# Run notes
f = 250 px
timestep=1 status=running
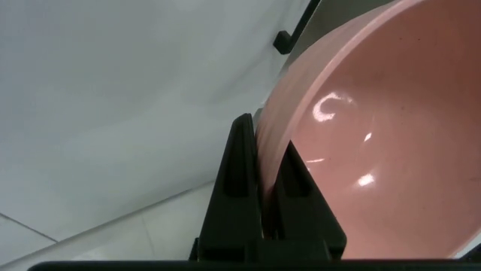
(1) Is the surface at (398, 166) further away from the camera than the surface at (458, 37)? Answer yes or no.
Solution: Yes
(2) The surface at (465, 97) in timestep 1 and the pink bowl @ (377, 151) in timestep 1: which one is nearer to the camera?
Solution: The surface at (465, 97) in timestep 1
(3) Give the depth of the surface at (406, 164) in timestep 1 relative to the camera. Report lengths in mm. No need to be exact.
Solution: About 169 mm
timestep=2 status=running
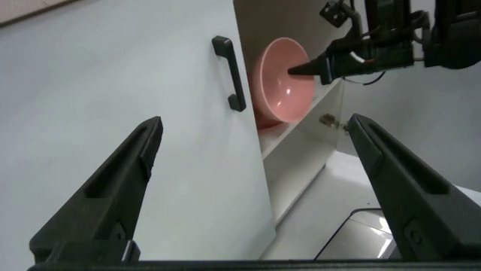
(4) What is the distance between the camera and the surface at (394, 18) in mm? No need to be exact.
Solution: About 338 mm
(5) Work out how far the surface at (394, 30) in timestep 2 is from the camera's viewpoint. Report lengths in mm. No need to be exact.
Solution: About 343 mm
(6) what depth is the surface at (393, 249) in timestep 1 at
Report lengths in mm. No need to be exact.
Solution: About 163 mm
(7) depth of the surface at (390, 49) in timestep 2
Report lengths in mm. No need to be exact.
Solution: About 359 mm
